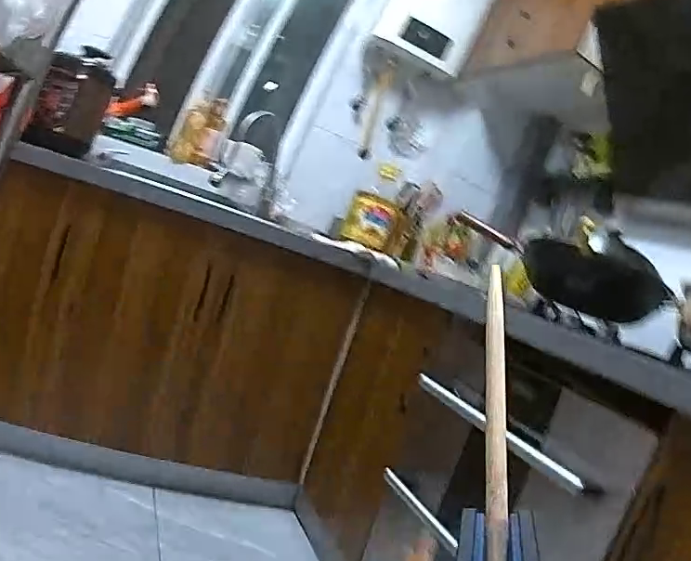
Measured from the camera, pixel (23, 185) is 1.3 metres away.
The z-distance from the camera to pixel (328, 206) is 2.1 metres.
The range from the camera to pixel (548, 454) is 0.8 metres.
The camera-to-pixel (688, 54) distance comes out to 1.1 metres.
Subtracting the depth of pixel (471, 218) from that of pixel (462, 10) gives 0.6 metres.
